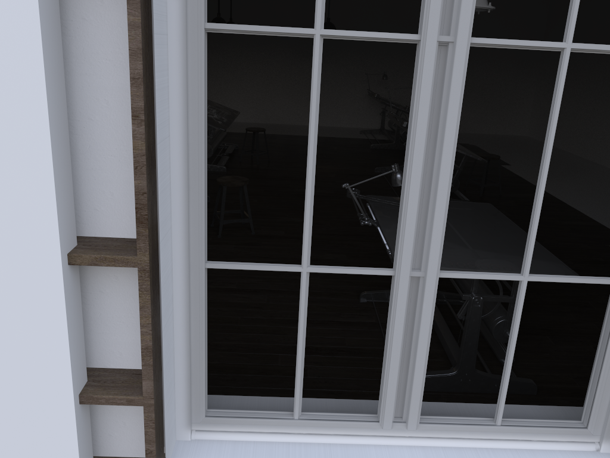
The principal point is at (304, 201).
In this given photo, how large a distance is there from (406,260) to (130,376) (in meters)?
0.88

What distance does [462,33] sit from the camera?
1.32m

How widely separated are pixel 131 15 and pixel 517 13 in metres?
12.4

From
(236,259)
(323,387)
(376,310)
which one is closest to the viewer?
(323,387)

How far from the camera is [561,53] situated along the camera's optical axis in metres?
1.38

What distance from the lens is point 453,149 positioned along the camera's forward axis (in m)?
1.41

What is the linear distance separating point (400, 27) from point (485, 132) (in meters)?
3.21

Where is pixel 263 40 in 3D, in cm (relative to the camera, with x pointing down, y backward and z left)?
(-363, -1190, 93)

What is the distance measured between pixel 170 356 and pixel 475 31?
12050 millimetres

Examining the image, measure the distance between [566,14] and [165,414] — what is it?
12.1m

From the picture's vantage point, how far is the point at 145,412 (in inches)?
58.7

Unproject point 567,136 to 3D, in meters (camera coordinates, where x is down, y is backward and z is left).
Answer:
(-1.32, -10.79, -5.37)

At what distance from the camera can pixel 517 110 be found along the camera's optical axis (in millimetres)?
12462

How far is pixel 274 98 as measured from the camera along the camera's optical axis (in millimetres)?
12273

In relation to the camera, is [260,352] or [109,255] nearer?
[109,255]

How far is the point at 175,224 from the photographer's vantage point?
1.44m

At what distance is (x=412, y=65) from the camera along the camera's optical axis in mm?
12124

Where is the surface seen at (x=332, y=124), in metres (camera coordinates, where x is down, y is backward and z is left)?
(-1.82, -12.47, -0.65)

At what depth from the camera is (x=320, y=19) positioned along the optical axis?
1.33m

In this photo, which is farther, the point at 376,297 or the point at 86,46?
the point at 376,297

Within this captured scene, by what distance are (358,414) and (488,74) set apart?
1183 centimetres

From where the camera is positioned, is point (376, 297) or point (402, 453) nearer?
point (402, 453)

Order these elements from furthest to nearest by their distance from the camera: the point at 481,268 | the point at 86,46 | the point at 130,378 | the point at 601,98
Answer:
the point at 601,98 > the point at 481,268 > the point at 130,378 > the point at 86,46
